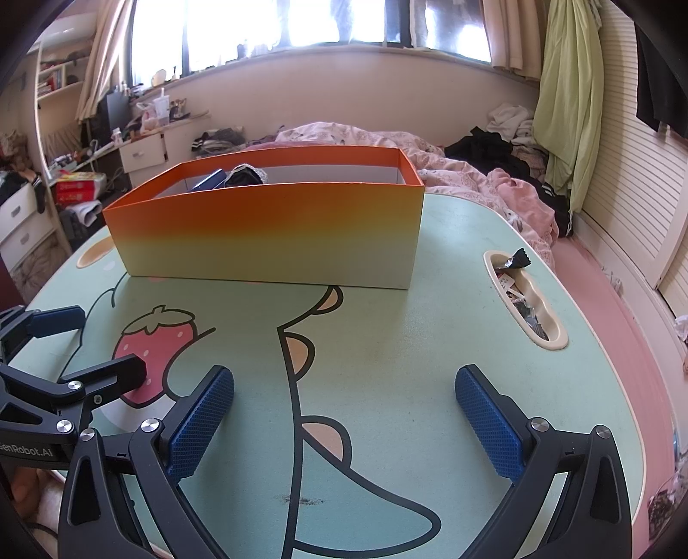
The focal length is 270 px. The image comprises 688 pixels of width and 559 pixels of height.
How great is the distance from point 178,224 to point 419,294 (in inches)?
6.47

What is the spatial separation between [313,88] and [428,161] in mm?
875

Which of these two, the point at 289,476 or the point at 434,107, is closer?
the point at 289,476

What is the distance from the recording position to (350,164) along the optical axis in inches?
9.11

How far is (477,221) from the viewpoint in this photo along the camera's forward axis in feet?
0.83

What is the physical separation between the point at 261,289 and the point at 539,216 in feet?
2.08

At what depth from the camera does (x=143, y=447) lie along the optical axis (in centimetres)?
5.1

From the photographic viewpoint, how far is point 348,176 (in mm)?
237

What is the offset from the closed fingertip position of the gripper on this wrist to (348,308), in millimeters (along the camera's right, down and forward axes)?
(2, -28, 27)

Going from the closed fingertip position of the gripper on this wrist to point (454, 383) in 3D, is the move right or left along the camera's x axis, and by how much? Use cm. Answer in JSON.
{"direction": "right", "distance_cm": 5.1}

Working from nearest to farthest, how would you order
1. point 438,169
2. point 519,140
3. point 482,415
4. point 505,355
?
point 482,415
point 505,355
point 438,169
point 519,140

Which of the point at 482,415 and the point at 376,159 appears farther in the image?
the point at 376,159

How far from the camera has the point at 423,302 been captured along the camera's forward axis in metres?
0.16

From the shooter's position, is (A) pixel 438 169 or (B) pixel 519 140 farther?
(B) pixel 519 140

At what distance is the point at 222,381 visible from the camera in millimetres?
100

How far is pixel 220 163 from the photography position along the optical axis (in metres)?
0.24

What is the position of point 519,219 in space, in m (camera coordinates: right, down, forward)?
(0.345, -0.146, 0.424)

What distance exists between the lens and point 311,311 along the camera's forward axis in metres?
0.15

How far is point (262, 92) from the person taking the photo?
1.07 meters

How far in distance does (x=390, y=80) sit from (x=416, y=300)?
4.318 ft

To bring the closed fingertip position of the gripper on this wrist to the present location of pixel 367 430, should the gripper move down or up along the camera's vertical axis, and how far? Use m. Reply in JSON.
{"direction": "down", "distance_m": 0.020}

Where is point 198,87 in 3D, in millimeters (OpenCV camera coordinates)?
(-866, -1230, 1040)

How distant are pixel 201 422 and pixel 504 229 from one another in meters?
0.30

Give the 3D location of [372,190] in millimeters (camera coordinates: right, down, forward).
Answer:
(15, -53, 128)

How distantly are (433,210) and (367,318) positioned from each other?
0.18m

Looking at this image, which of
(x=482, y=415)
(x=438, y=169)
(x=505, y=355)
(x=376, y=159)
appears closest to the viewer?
(x=482, y=415)

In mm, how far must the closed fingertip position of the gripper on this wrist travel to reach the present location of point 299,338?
30
